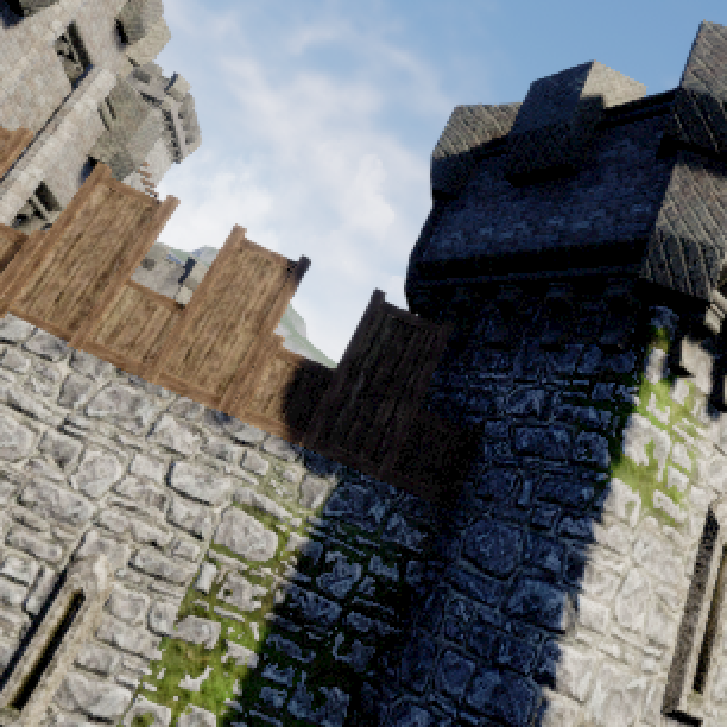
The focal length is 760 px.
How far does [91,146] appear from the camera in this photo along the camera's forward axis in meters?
19.2

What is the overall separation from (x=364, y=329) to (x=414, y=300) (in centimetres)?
227

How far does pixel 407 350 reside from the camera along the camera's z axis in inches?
406

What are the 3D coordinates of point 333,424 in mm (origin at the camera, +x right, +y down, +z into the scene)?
(-287, 671, 10063)

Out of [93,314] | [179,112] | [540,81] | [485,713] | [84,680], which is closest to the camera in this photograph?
[485,713]

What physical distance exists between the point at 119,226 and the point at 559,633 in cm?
713

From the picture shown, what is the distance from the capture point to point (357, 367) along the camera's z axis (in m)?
10.2

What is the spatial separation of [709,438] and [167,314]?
6875 millimetres

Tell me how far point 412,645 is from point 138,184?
220ft

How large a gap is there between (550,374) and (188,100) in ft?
215

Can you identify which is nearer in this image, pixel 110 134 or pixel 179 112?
pixel 110 134

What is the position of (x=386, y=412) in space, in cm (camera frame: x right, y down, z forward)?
(36, 55, 1014)

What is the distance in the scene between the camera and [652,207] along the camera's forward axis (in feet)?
28.6

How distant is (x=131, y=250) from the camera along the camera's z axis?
10.2m

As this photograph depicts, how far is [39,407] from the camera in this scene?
9.86m

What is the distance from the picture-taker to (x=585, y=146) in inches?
403

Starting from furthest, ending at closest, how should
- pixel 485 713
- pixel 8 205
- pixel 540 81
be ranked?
pixel 8 205 > pixel 540 81 > pixel 485 713

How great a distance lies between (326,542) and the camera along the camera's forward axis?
32.2ft

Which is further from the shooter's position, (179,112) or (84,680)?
(179,112)

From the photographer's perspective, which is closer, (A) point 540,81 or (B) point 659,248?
(B) point 659,248

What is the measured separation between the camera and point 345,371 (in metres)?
10.1

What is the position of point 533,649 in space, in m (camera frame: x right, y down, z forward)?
(1.77, 2.79, 8.04)

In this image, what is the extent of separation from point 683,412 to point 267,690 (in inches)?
220
